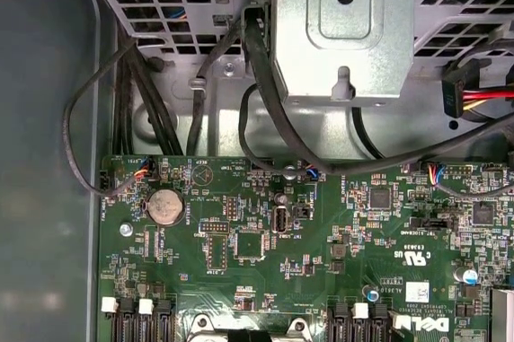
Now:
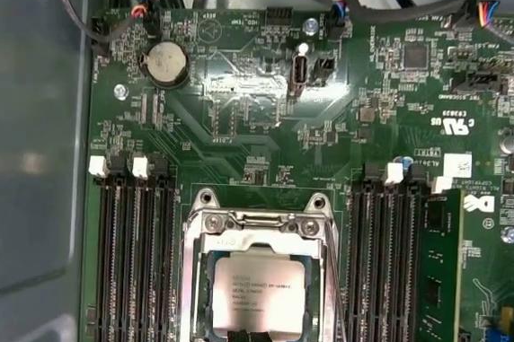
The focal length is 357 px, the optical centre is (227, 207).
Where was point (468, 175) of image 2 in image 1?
[426, 300]
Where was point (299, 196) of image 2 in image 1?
[282, 320]
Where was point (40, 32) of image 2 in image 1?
[59, 210]
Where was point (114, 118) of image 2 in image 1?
[121, 252]
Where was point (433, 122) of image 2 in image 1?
[396, 255]
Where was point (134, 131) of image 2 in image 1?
[138, 264]
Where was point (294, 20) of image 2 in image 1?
[275, 166]
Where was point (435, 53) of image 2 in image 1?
[396, 195]
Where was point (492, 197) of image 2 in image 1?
[447, 319]
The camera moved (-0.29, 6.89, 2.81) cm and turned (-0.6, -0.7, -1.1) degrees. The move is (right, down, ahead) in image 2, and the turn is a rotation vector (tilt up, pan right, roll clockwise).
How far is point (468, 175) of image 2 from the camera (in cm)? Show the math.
Same point in image 1: (426, 300)
Lens distortion: small
Without the rotation = (426, 300) rotated by (0.6, 0.7, 1.1) degrees = (429, 301)
Shift in y = 301 - 175 = 126 px
Pixels from centre = 301 - 207 = 94 px
Depth = (focal length * move down - pixels from centre * move ahead) / shift = (357 * 6.89 - 94 * 2.81) / 126 = (2459.73 - 264.14) / 126 = 2195.59 / 126 = 17.4 cm
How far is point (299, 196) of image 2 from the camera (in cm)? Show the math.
Same point in image 1: (282, 320)
Lens distortion: small
Without the rotation = (282, 320) rotated by (0.6, 0.7, 1.1) degrees = (284, 317)
Shift in y = 317 - 196 = 121 px
Pixels from centre = 317 - 207 = 110 px
Depth = (focal length * move down - pixels from centre * move ahead) / shift = (357 * 6.89 - 110 * 2.81) / 121 = (2459.73 - 309.1) / 121 = 2150.63 / 121 = 17.8 cm
